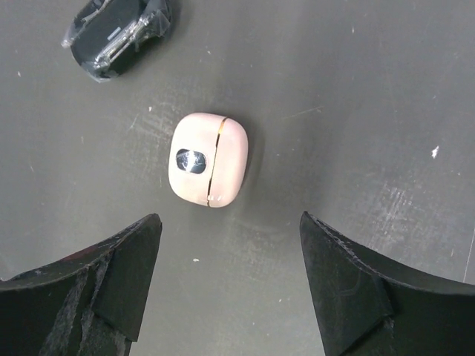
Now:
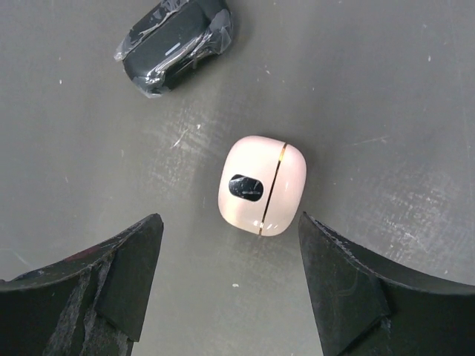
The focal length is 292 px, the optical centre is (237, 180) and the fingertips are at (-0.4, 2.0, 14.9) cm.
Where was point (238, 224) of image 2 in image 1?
[188, 197]
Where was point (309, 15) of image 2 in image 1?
out of view
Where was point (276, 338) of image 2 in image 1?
[238, 309]
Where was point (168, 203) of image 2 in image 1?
[128, 185]
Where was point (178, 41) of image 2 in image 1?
[118, 25]
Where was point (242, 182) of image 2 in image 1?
[187, 156]
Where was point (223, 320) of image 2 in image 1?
[188, 295]
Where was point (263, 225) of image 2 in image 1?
[210, 197]
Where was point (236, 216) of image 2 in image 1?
[185, 189]
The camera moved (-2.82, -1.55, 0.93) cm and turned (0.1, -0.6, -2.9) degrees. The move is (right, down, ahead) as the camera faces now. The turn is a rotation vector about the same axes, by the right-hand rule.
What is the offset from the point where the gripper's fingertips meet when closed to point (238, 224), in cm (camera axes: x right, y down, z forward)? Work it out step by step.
Match in image 1: (188, 197)
Lens distortion: small
With the camera's turn undone = (188, 197) rotated by (-0.1, 0.6, 2.9) degrees = (190, 195)
Disparity in x = 190 - 238 = -48 px
Pixels from centre = 190 - 237 = -47 px
Depth = (focal length * move right - pixels from centre * move ahead) / disparity = (292 * (-2.82) - (-47) * 0.93) / (-48) = (-823.44 - (-43.71)) / (-48) = -779.73 / (-48) = 16.2 cm
Right of the camera = (x - centre x) * depth / focal length = (238 - 237) * 16.2 / 292 = 0.1 cm
Down from the camera = (y - centre y) * depth / focal length = (224 - 180) * 16.2 / 292 = 2.4 cm
From the fingertips = (right, down, depth) - fingertips = (0.1, 2.4, 16.2) - (-0.4, 2.0, 14.9) = (0.5, 0.4, 1.3) cm
Would the fingertips close on that exact spot? maybe
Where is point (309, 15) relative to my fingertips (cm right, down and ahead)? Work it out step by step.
Match in image 1: out of view, so can't triangulate
Estimated depth ~ 15.1 cm
Right of the camera ~ 3.8 cm
Down from the camera ~ -8.7 cm
From the fingertips = (right, down, depth) - fingertips = (3.8, -8.7, 15.1) - (-0.4, 2.0, 14.9) = (4.2, -10.7, 0.2) cm
Would the fingertips close on that exact spot? no
